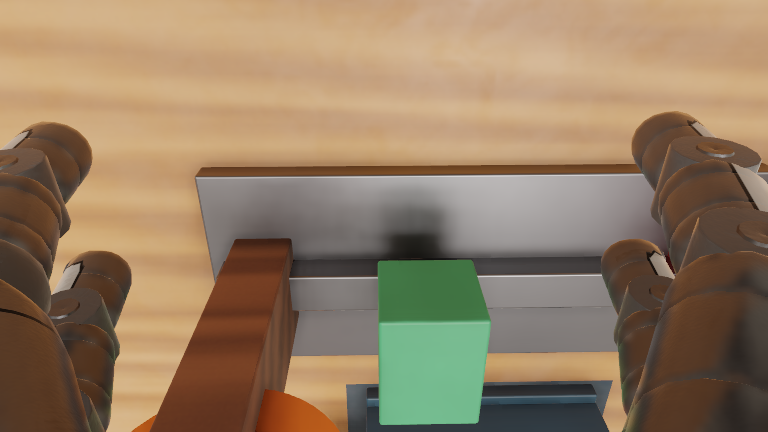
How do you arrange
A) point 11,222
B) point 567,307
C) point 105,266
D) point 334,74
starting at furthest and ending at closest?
point 567,307 > point 334,74 > point 105,266 > point 11,222

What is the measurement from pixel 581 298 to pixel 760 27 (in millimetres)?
201

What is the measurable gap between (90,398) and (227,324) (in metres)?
0.189

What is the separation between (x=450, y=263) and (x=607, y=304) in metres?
0.131

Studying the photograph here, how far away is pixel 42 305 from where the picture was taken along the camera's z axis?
0.256ft

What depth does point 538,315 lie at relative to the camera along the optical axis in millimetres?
399

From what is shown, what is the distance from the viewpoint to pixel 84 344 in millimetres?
110

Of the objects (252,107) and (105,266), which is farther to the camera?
(252,107)

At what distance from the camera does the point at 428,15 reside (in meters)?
0.306

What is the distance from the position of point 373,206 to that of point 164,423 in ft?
0.596

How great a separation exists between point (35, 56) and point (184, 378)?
220 millimetres

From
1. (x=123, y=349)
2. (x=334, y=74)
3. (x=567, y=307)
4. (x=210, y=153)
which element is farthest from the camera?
(x=123, y=349)

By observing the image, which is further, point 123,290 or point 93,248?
point 93,248

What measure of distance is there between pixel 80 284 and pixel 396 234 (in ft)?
0.816

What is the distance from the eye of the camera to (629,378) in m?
0.106

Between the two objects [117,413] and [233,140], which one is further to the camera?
[117,413]

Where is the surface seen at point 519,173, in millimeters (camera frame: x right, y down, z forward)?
(90, -28, 342)

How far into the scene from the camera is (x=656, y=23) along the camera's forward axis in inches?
12.25

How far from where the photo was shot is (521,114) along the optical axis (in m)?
0.337

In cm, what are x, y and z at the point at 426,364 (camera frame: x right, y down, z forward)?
(2.4, 8.2, 28.6)

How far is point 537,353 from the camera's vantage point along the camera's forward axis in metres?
0.439

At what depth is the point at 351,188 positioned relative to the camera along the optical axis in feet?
1.127

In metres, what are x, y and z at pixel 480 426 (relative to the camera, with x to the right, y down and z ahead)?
(0.080, 0.174, 0.426)
